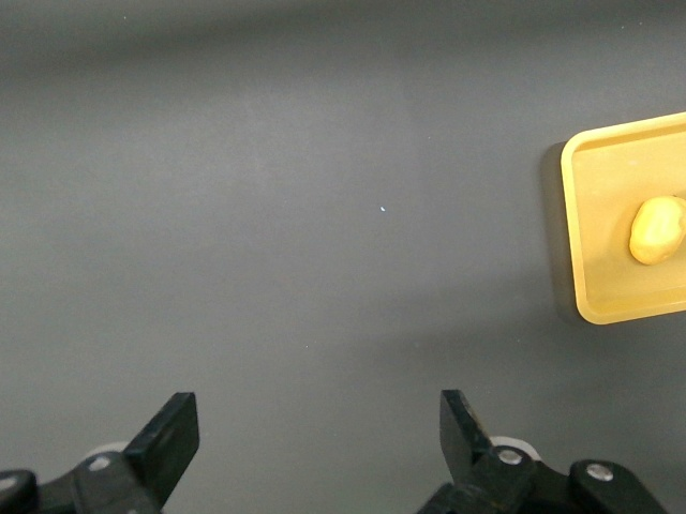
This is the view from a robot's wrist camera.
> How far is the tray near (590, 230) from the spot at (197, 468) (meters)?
approx. 0.667 meters
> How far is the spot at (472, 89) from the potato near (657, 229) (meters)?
approx. 0.302 meters
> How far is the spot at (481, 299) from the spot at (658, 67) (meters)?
approx. 0.383 meters
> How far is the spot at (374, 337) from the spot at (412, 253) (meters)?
approx. 0.132 meters
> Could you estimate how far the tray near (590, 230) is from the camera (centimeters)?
approx. 56.9 centimeters
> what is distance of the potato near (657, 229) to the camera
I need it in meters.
approx. 0.533 meters
